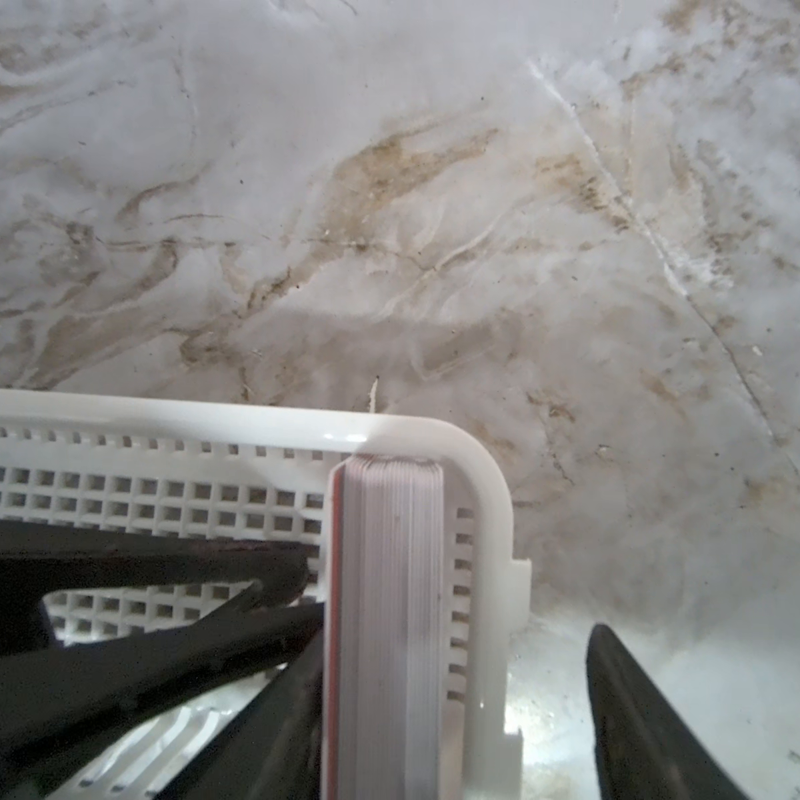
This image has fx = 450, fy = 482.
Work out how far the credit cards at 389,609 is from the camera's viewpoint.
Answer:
about 7.9cm
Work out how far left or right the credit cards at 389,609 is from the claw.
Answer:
left: 1.2cm
